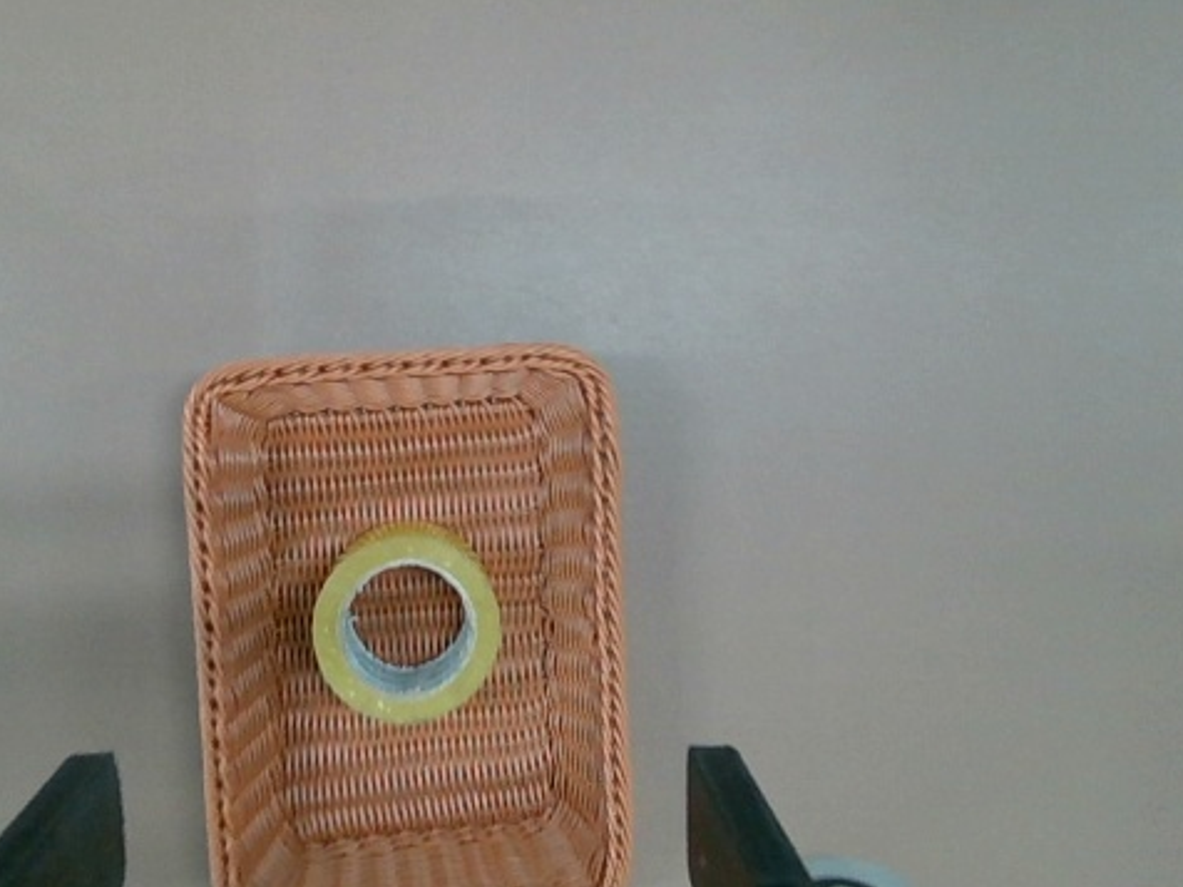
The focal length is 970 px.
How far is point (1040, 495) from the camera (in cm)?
61.8
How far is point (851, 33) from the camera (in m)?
0.598
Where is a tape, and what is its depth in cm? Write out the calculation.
Pixel: (376, 686)
Opposite edges: (407, 523), (407, 721)
Size in pixels = 721 - 523 = 198 px
True size ≈ 11.7 cm
Distance from the camera = focal length * true size / size in pixels = 970 * 11.7 / 198 = 57.3 cm
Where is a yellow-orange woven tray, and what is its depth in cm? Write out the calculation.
Pixel: (480, 816)
Opposite edges: (200, 655), (619, 632)
Size in pixels = sqrt((619 - 200)^2 + (655 - 632)^2) = 420 px
True size ≈ 24.3 cm
Distance from the camera = focal length * true size / size in pixels = 970 * 24.3 / 420 = 56.1 cm
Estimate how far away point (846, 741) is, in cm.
62.2
